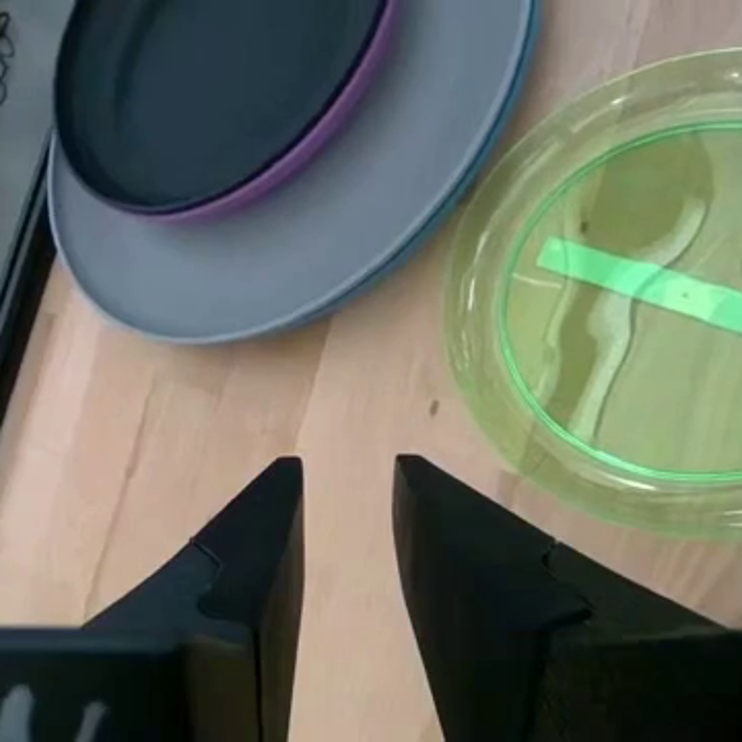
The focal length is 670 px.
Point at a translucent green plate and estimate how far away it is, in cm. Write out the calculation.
Position in the image: (691, 318)
Edge pixels: (690, 58), (690, 534)
Size in pixels = 534 - 58 = 476 px
Real size ≈ 16.1 cm
Distance = focal length * real size / size in pixels = 670 * 16.1 / 476 = 22.7 cm
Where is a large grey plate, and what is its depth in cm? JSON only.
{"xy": [209, 281], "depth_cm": 31.5}
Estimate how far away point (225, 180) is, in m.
0.298
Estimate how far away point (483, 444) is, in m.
0.241
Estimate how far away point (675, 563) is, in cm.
20.1
